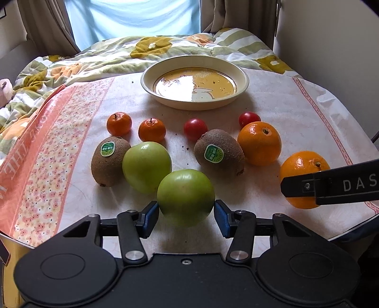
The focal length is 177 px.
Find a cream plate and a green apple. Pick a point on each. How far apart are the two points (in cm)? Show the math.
Cream plate: pixel (241, 79), depth: about 30.0 cm
Green apple: pixel (186, 197), depth: about 12.8 cm
Difference across the image: about 21.6 cm
Depth difference = 30.0 - 12.8 = 17.2 cm
Distance = sqrt(difference across the image^2 + depth difference^2) = sqrt(21.6^2 + 17.2^2) = 27.6 cm
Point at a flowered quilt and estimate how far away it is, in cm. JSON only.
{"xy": [142, 52], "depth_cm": 84.7}
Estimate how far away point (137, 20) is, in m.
1.092
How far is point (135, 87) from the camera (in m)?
0.336
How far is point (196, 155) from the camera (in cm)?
20.4
